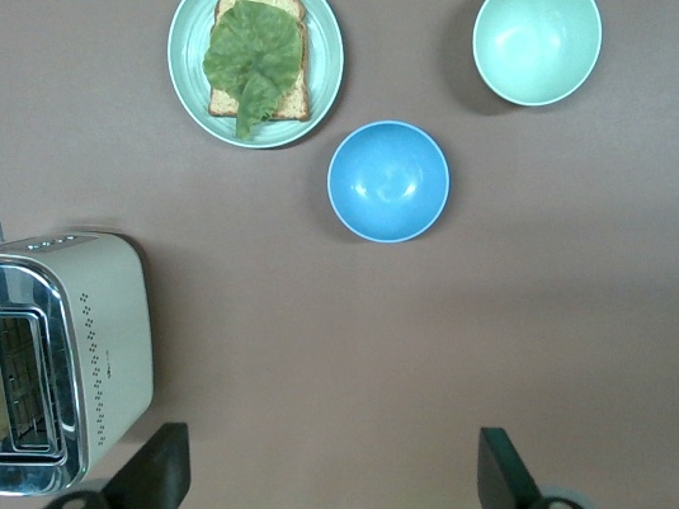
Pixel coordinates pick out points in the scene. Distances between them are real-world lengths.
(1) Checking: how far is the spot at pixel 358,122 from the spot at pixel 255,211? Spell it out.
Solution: seventeen centimetres
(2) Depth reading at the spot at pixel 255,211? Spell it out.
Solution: sixty-two centimetres
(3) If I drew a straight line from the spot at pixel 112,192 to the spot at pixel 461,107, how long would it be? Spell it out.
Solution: forty-four centimetres
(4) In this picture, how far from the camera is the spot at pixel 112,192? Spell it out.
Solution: sixty-three centimetres
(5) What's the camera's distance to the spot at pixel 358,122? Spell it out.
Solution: sixty centimetres
